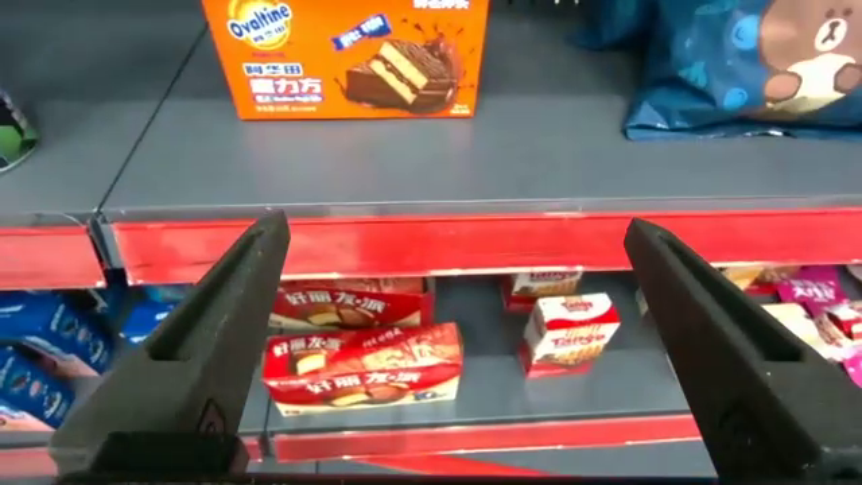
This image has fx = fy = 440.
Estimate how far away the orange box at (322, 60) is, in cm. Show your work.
Physical span ≈ 16.9 cm
Edge pixels: (220, 60), (481, 60)
Apparent span = 481 - 220 = 261 px
Depth = focal length * physical span / apparent span = 440 * 16.9 / 261 = 28.5 cm
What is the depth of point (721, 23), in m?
0.278
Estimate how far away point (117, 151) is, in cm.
29.6
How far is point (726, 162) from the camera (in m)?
0.297
